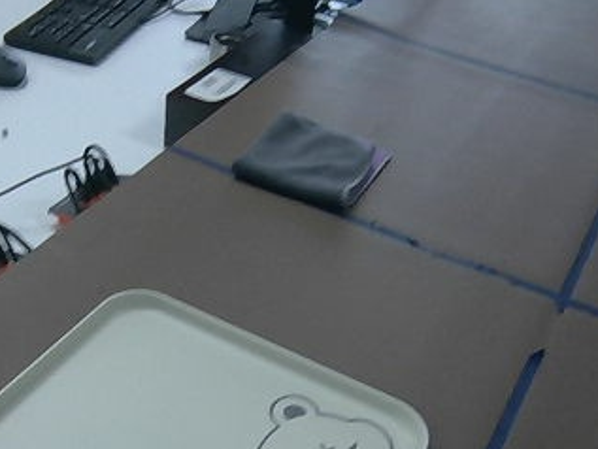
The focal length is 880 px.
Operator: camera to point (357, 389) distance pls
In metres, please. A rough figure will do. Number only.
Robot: 0.63
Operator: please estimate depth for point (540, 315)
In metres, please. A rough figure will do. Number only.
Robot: 0.74
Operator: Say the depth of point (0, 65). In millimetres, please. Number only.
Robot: 1166
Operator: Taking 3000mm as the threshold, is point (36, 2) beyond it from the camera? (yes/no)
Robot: No.
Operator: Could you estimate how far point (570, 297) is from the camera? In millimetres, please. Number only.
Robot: 762
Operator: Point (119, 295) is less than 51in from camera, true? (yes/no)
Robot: Yes.
